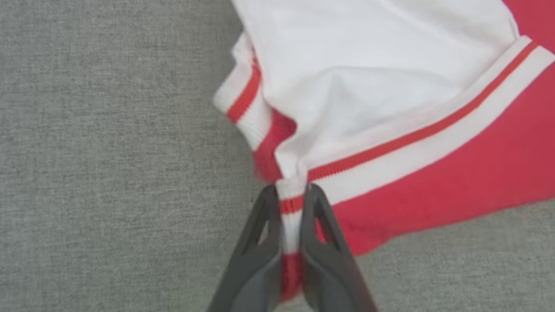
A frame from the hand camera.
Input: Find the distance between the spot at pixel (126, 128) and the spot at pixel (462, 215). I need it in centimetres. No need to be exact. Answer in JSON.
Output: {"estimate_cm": 14}
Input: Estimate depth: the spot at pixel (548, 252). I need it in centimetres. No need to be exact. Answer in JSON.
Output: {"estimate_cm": 16}
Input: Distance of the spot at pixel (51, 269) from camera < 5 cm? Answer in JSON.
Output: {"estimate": false}
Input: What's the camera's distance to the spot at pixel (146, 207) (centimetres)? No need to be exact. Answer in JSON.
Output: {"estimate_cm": 14}
